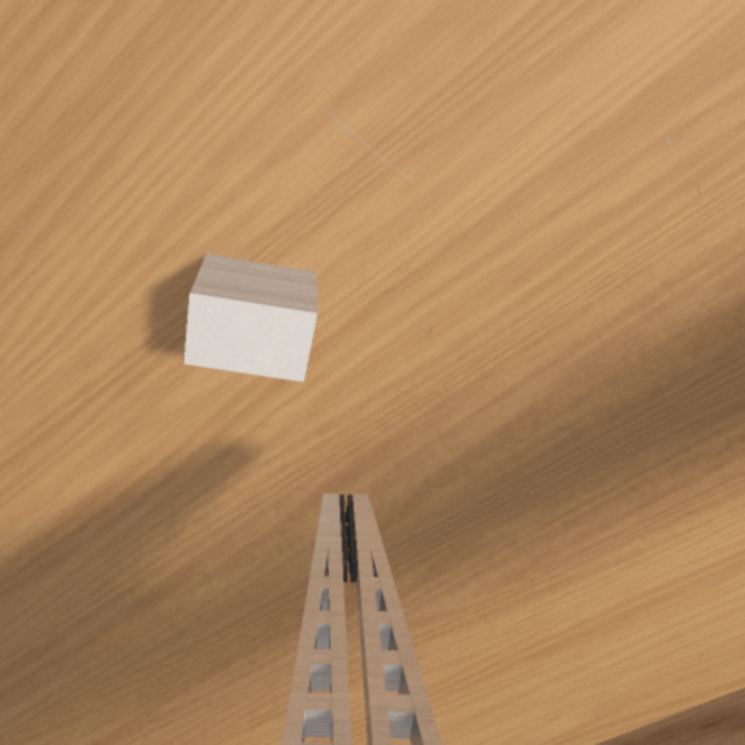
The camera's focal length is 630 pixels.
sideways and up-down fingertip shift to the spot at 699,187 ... 10 cm to the right, then 7 cm up
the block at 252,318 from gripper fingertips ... 6 cm
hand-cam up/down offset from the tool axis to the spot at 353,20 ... 11 cm up
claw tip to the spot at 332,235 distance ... 8 cm
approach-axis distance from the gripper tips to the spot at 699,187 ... 6 cm
